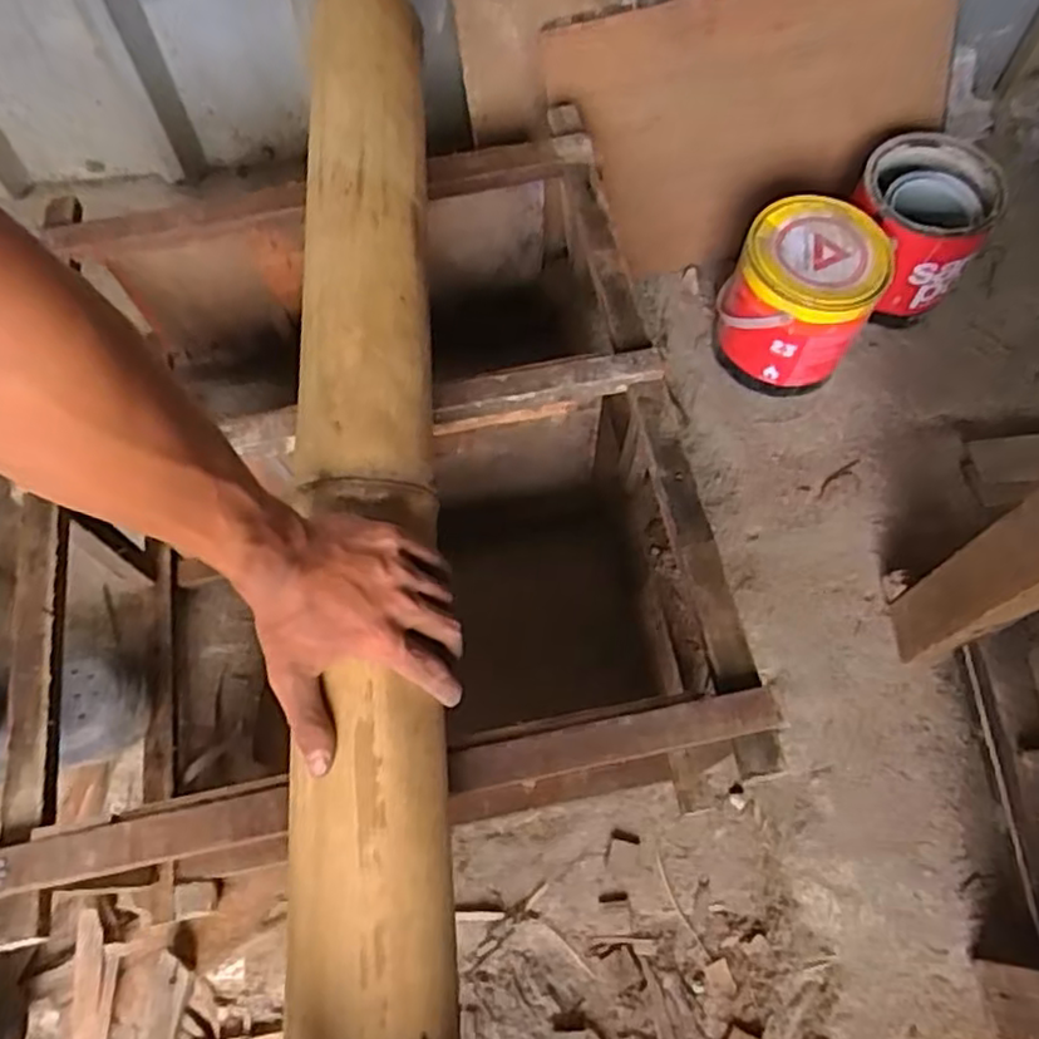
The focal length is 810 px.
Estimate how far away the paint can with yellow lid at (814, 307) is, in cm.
91.0
